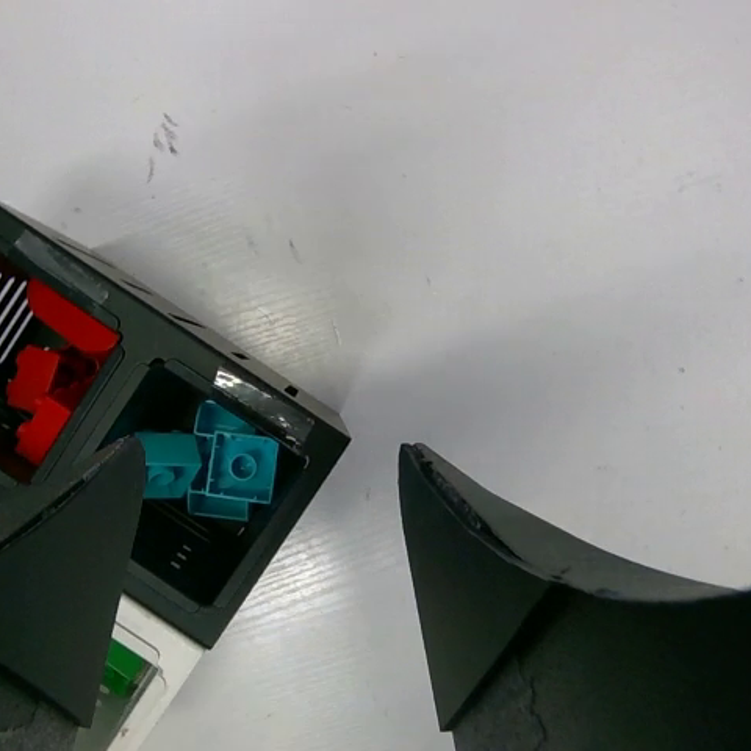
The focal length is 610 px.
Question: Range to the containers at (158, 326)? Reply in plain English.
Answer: 25.2 cm.

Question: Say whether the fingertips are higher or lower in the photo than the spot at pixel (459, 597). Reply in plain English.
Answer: In the photo, the fingertips appear higher than the spot at pixel (459, 597).

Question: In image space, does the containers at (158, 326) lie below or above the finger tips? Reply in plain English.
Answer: The containers at (158, 326) appears above the finger tips in the photo.

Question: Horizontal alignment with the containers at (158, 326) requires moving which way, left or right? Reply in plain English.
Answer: Pretty sure it's left.

